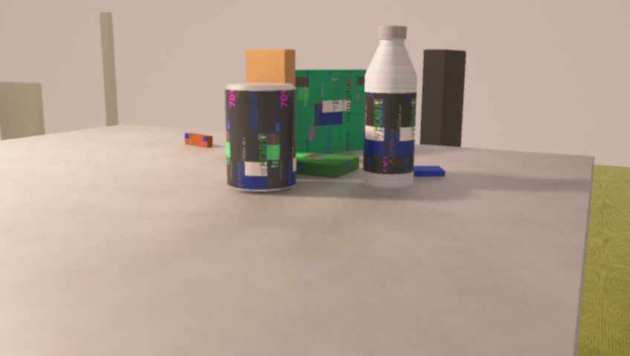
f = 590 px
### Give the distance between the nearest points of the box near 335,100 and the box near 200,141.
12.8 centimetres

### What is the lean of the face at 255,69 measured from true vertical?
0°

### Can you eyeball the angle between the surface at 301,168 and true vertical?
0°

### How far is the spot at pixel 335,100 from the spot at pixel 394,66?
25.0 centimetres

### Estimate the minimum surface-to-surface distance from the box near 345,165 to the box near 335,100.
4.3 centimetres

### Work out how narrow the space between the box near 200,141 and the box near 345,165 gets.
19.3 centimetres

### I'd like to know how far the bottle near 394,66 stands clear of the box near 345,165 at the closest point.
3.3 centimetres

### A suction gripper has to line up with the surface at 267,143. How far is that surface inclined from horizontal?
90°

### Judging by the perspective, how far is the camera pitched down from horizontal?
11°

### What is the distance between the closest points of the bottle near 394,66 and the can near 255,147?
7.6 centimetres

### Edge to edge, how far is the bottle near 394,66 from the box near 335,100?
17.7 centimetres

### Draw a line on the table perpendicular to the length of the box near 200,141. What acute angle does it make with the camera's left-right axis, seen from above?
48°

